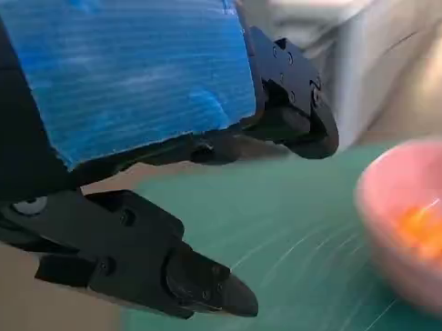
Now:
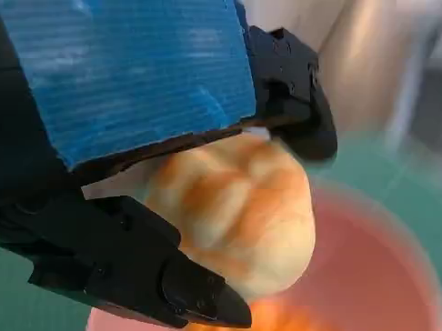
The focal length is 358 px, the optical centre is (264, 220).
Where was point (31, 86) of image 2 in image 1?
on the gripper
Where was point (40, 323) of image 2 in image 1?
[249, 223]
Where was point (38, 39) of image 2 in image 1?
on the gripper
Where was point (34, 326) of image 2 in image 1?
[245, 224]
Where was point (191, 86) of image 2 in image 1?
on the gripper
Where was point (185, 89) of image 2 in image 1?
on the gripper
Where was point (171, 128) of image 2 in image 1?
on the gripper
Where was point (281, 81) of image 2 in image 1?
on the gripper
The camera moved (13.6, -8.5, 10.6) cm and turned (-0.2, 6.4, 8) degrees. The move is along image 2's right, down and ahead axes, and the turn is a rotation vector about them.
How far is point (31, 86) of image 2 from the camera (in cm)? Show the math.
In image 1: it moves with the camera, so can't triangulate
Depth by eye ≈ 5.0 cm
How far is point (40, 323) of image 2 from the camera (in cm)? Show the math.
In image 1: (249, 223)
Lens distortion: small
Without the rotation = (249, 223) rotated by (0.2, -6.4, -8) degrees = (209, 227)
Parallax in x = 209 - 40 = 169 px
Pixels from centre = 209 - 264 = -55 px
Depth = (focal length × move right - pixels from centre × move ahead) / parallax = (358 × 13.6 - (-55) × 10.6) / 169 = (4868.8 - (-583)) / 169 = 5451.8 / 169 = 32.3 cm
